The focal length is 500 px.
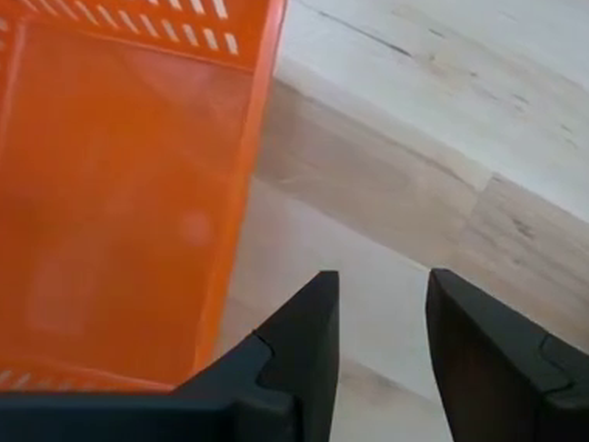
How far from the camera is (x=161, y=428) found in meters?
0.036

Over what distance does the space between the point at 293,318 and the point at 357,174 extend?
0.110 metres

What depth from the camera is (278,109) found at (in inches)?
7.23

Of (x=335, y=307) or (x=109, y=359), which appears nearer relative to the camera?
(x=335, y=307)

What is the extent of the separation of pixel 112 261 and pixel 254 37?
9.5 centimetres

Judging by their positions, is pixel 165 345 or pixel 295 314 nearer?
pixel 295 314

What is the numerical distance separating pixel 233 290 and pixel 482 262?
9.3cm

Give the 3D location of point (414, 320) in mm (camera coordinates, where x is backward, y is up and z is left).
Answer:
(-185, -37, -45)

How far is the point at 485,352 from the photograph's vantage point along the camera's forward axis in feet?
0.234

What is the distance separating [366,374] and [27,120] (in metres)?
0.152

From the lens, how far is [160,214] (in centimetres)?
18.5

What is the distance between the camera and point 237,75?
17.9 cm

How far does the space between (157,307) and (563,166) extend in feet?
0.518

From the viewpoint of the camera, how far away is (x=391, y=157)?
183 mm

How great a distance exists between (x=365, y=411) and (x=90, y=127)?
5.63 inches

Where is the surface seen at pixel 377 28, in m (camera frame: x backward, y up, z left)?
(-0.180, 0.070, -0.030)

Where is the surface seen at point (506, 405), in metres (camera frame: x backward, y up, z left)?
(-0.065, -0.024, -0.028)

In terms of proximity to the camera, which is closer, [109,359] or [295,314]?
[295,314]

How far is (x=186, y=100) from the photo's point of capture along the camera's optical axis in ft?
0.593

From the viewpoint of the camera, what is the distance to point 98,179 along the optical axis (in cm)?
18.5

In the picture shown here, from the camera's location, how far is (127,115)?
0.600 feet
